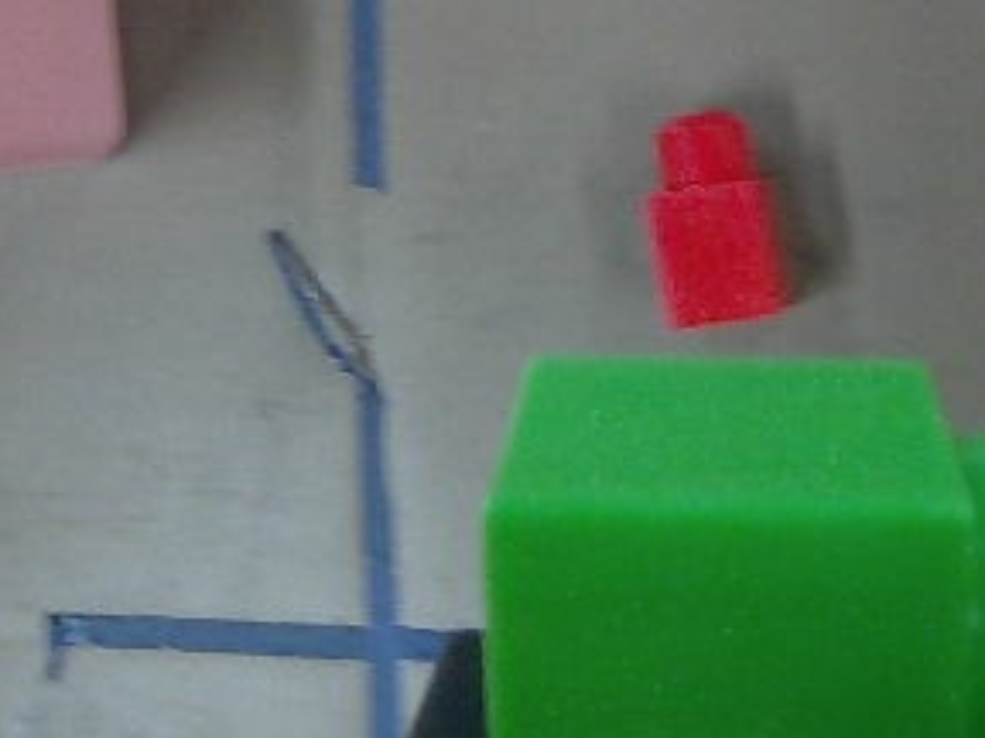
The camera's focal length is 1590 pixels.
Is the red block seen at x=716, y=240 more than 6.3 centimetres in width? no
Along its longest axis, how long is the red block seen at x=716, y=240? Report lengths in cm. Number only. 5.6
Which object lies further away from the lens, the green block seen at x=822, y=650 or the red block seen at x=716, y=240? red block
